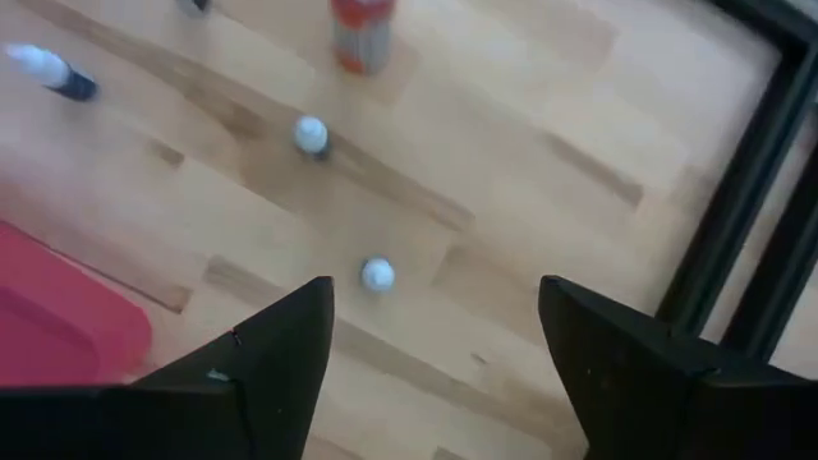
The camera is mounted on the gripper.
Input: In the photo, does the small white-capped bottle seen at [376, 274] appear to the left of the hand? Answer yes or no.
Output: yes
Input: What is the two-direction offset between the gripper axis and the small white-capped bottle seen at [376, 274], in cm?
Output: left: 3.1 cm, then down: 6.2 cm
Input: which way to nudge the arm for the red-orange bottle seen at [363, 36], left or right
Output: left
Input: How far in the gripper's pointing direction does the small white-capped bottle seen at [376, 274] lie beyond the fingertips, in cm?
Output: 14.0 cm
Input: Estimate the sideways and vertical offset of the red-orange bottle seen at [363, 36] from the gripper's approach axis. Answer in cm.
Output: left: 3.5 cm, then up: 7.6 cm
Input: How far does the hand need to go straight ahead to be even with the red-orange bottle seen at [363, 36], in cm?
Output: 15.0 cm
